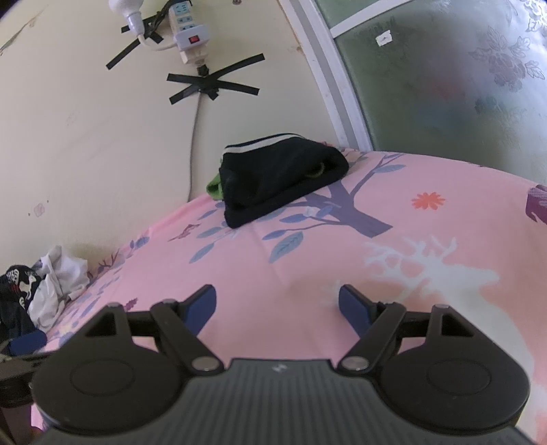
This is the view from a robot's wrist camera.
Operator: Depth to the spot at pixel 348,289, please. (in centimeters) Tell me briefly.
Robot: Seen from the camera, the spot at pixel 348,289 lies at a depth of 12.5 cm.
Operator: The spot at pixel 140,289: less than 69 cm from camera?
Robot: yes
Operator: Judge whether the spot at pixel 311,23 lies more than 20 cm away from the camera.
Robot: yes
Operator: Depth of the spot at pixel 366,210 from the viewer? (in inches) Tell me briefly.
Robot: The spot at pixel 366,210 has a depth from the camera of 9.4 in.
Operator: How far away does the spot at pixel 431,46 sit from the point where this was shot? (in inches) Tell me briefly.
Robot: From the viewpoint of this photo, the spot at pixel 431,46 is 10.1 in away.
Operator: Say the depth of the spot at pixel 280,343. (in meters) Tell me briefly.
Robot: The camera is separated from the spot at pixel 280,343 by 0.147 m.
